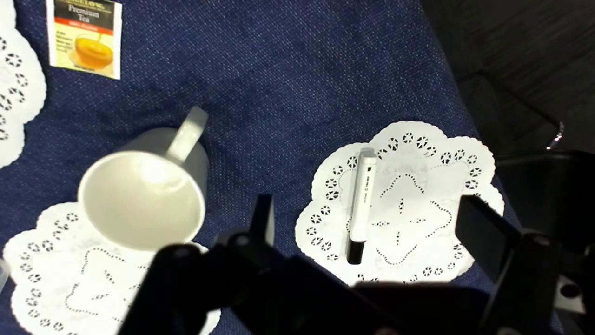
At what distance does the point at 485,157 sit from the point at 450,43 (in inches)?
34.46

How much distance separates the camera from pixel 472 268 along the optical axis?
44.5 cm

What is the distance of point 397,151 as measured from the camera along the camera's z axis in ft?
1.196

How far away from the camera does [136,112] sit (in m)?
0.321

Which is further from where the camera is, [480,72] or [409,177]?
[480,72]

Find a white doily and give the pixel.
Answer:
(408, 237)

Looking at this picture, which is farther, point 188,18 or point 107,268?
point 107,268

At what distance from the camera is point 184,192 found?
1.091 ft

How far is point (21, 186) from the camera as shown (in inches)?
13.68

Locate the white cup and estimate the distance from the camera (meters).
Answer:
(141, 200), 0.328 meters

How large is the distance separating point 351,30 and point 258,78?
0.096 metres

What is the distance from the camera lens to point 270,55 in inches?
12.26

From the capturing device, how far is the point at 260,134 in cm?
34.3

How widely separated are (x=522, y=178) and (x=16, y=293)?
3.027 feet

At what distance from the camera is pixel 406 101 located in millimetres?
343

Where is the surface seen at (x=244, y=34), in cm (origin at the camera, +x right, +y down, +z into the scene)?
(-4.9, -11.8, 30.2)

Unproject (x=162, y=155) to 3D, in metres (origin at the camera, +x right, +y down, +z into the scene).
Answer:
(-0.102, -0.009, 0.255)

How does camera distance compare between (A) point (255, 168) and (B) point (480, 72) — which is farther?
(B) point (480, 72)

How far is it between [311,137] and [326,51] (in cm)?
8.3
